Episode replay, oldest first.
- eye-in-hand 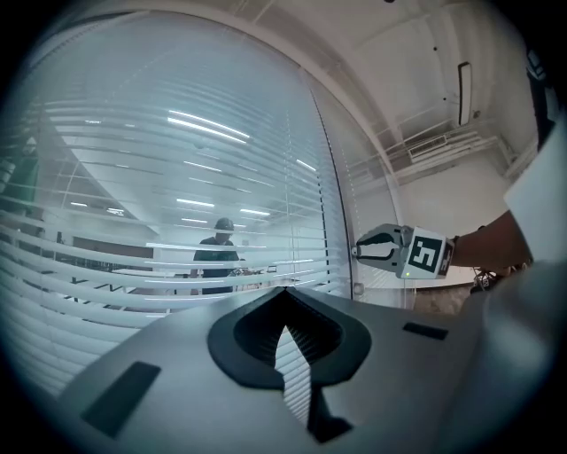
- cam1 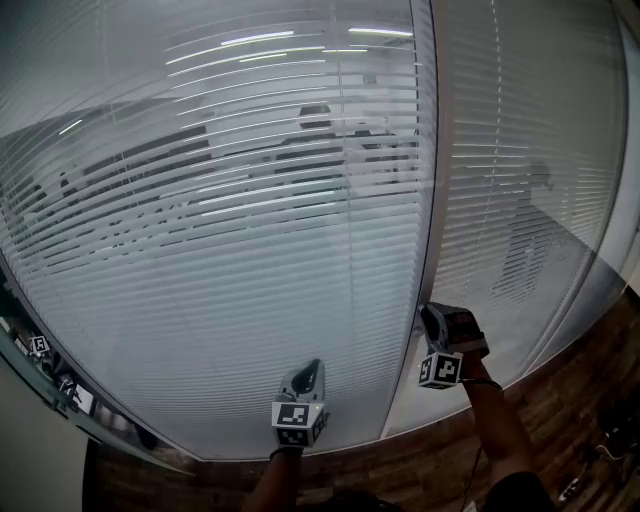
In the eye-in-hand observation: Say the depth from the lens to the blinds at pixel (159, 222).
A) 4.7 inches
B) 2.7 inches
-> A
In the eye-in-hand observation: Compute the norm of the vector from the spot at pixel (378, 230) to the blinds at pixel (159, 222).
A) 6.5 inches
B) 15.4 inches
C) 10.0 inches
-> B
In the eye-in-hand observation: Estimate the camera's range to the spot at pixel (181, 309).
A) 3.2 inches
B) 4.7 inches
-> B
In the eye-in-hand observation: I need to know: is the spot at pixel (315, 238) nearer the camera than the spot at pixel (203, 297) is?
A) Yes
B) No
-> B
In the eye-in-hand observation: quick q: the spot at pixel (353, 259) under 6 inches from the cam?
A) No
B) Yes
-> A
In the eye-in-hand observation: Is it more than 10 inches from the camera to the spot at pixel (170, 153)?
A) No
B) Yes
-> A
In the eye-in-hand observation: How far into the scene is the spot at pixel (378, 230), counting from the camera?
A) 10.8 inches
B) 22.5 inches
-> A
